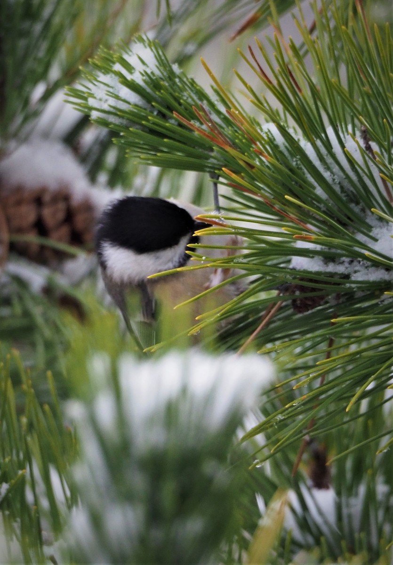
Measured from the camera, the bird is 0.229 metres away.
